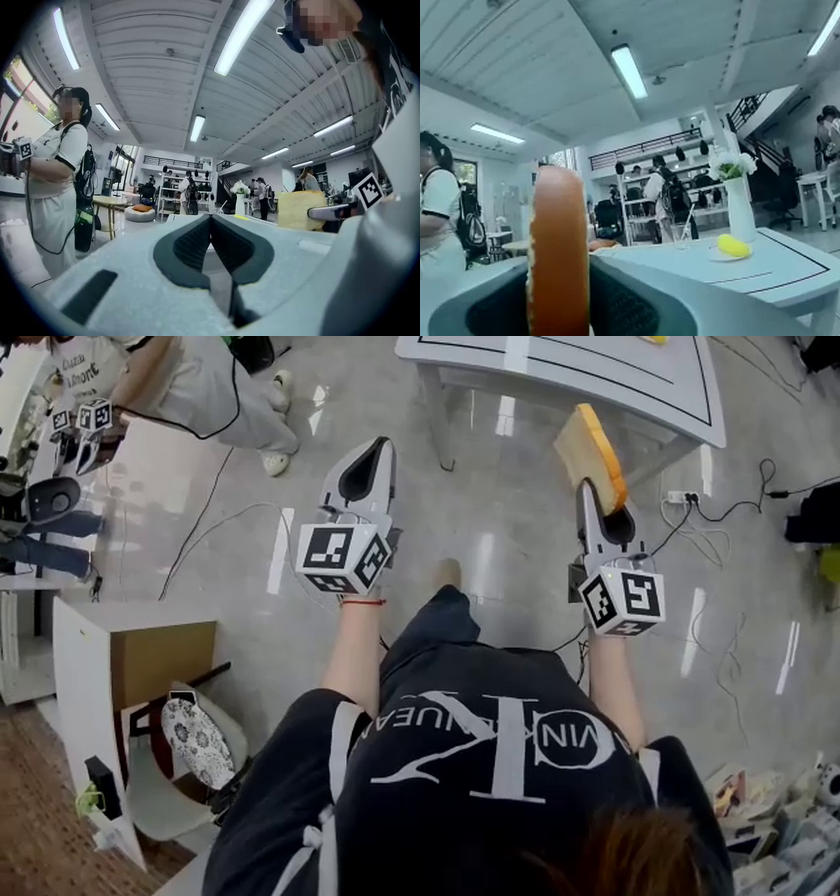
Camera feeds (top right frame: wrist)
Give me the depth of pixel (636, 106). (Unit: metres) -> The z-distance from the camera to pixel (636, 106) is 4.01 m.
Give me the depth of pixel (584, 28). (Unit: metres) -> The z-distance from the camera to pixel (584, 28) is 1.63 m.
Give me the depth of pixel (620, 100). (Unit: metres) -> The z-distance from the camera to pixel (620, 100) is 3.57 m.
Give me the depth of pixel (552, 1). (Unit: metres) -> The z-distance from the camera to pixel (552, 1) is 1.37 m.
Give me the depth of pixel (573, 51). (Unit: metres) -> The z-distance from the camera to pixel (573, 51) is 2.09 m.
Give me the depth of pixel (444, 13). (Unit: metres) -> The z-distance from the camera to pixel (444, 13) is 0.91 m.
Is pixel (624, 60) less than 4 m away from where the picture was taken? -> Yes
